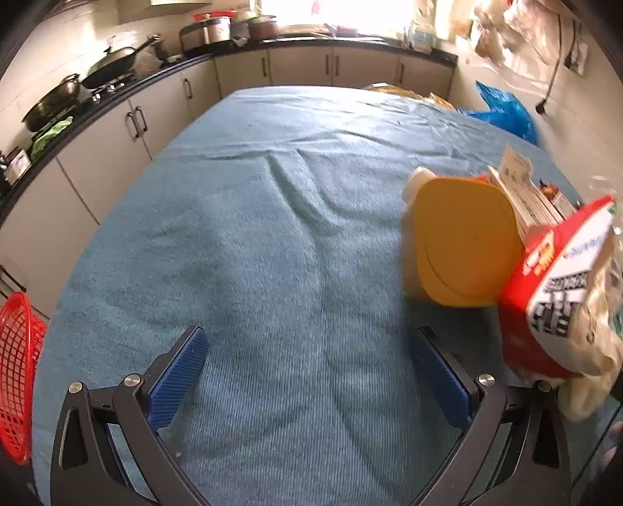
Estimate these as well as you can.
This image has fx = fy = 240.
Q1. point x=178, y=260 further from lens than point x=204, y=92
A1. no

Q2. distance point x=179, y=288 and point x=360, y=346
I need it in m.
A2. approximately 0.107 metres

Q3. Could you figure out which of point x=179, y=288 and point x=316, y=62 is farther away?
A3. point x=316, y=62

